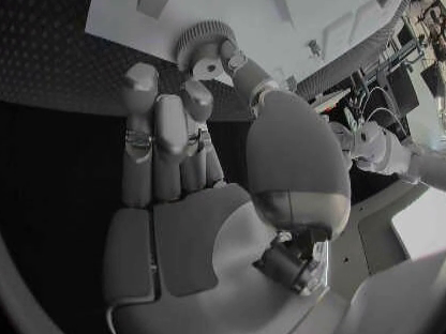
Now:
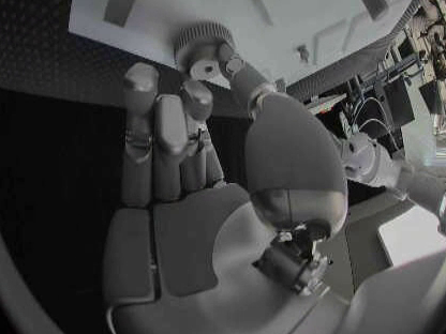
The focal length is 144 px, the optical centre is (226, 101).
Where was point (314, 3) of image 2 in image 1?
out of view
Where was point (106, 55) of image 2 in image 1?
[123, 59]
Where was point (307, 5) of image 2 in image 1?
[320, 0]
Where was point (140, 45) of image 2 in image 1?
[161, 47]
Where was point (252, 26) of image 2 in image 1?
[270, 23]
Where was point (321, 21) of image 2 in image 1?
[330, 15]
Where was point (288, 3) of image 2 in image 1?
out of view
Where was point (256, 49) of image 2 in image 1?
[272, 47]
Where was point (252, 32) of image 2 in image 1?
[269, 30]
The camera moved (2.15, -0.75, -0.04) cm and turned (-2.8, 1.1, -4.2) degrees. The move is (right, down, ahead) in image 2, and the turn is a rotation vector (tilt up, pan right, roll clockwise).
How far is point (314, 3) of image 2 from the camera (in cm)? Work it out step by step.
Match in image 1: out of view, so can't triangulate
Depth ≈ 10.3 cm
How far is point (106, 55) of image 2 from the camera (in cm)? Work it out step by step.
Match in image 1: (123, 59)
Lens distortion: too large to triangulate
Depth ≈ 10.8 cm
